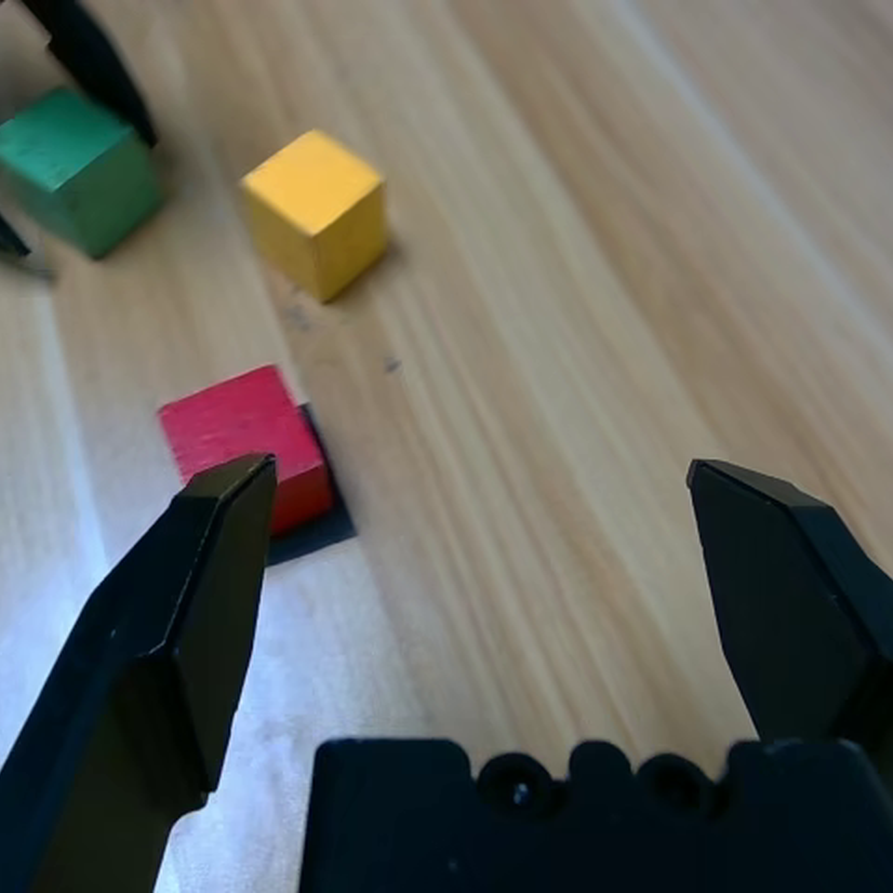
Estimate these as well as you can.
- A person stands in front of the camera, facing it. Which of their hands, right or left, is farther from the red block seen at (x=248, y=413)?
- Left.
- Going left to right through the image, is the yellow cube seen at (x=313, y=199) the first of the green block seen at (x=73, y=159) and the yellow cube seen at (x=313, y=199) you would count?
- No.
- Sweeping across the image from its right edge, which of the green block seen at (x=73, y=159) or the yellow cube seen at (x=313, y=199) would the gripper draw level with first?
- The yellow cube.
